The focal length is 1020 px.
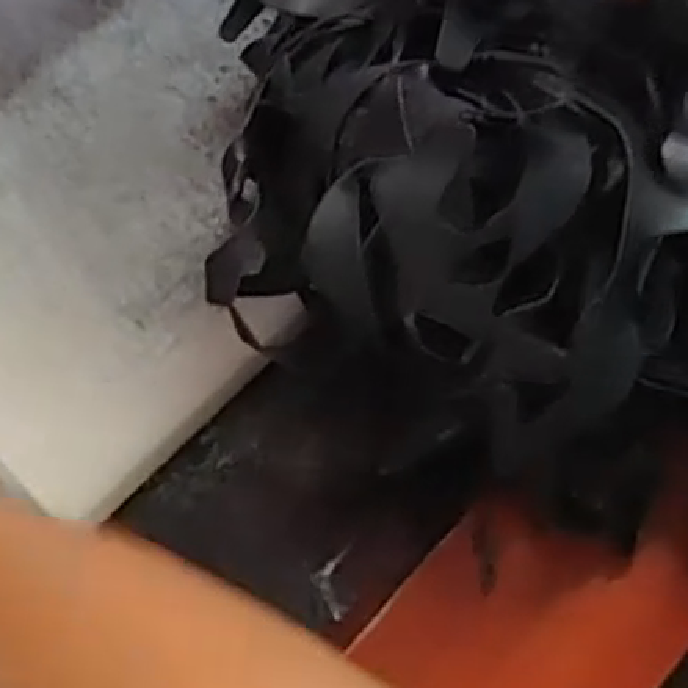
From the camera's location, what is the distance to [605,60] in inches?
18.18

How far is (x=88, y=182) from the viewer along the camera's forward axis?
0.56m

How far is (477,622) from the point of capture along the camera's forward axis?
0.47 m

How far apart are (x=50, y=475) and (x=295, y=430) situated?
0.12 m

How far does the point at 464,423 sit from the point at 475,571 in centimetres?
6.7

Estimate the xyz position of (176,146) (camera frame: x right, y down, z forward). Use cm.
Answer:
(-9.5, -11.2, 57.0)

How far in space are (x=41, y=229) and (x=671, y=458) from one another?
0.34m

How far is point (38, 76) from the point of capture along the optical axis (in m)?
0.60

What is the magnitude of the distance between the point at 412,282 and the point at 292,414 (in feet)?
0.45

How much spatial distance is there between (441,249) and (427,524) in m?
0.14

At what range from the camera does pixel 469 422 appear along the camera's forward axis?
1.619 ft

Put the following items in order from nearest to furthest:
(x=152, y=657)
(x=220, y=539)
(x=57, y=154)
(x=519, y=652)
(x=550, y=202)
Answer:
1. (x=152, y=657)
2. (x=550, y=202)
3. (x=519, y=652)
4. (x=220, y=539)
5. (x=57, y=154)

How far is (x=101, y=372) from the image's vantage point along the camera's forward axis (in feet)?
1.71

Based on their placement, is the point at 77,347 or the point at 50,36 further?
the point at 50,36

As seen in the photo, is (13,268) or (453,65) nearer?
(453,65)

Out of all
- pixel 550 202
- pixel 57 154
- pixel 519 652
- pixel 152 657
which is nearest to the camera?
pixel 152 657

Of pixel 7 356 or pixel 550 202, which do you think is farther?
pixel 7 356

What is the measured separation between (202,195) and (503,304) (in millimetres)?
212

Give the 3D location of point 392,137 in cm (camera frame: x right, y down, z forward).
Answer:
(2.2, -9.3, 45.0)

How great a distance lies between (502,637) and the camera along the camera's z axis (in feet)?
1.54

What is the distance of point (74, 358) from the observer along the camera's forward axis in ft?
1.71

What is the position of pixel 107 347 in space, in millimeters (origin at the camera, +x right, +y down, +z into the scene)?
(-121, 1, 525)

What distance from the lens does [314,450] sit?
525 millimetres
